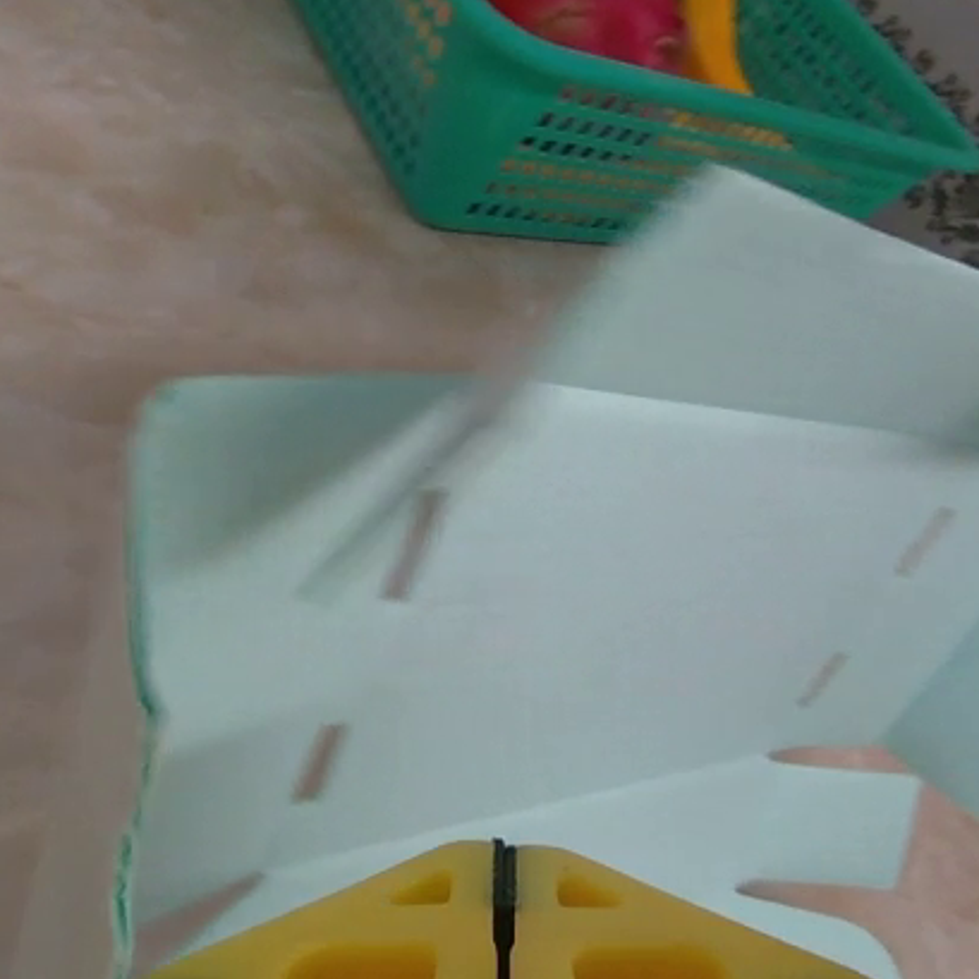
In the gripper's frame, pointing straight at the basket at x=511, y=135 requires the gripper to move up.
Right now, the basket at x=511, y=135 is 33.2 cm from the gripper tips.
